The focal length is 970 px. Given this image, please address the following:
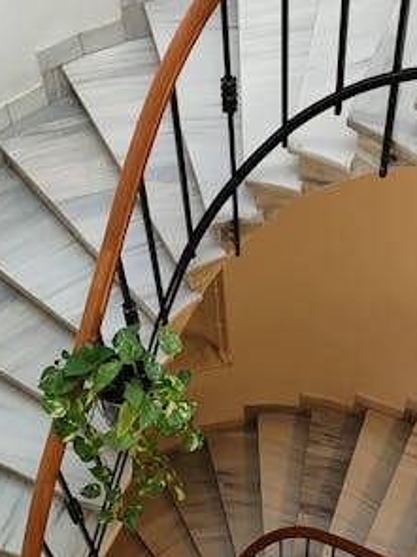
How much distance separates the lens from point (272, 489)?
6062mm

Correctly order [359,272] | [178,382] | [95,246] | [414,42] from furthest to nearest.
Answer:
1. [359,272]
2. [95,246]
3. [414,42]
4. [178,382]

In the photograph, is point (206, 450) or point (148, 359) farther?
point (206, 450)

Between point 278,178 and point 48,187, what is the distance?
133 centimetres

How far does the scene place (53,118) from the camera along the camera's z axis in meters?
4.52

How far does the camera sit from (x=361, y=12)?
357cm

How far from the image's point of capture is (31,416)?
404cm

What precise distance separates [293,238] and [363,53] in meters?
2.09

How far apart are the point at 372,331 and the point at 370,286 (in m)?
0.37

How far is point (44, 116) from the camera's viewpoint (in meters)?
4.53

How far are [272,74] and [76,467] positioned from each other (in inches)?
66.0

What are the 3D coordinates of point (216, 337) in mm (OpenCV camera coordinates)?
(43, 347, 5949)

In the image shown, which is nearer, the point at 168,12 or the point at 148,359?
the point at 148,359

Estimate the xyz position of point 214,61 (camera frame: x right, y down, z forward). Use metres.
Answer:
(0.03, -0.93, 4.12)

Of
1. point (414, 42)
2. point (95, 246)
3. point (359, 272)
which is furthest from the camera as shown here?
point (359, 272)

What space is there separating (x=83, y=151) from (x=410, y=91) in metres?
1.79

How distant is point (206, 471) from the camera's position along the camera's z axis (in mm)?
6312

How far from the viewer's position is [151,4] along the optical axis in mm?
4514

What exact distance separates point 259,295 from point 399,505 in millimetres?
1393

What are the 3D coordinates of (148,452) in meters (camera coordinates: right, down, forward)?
(-0.17, 0.49, 2.85)

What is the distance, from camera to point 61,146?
4.38 m

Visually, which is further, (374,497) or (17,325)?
(374,497)

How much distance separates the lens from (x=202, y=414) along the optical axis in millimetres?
6341
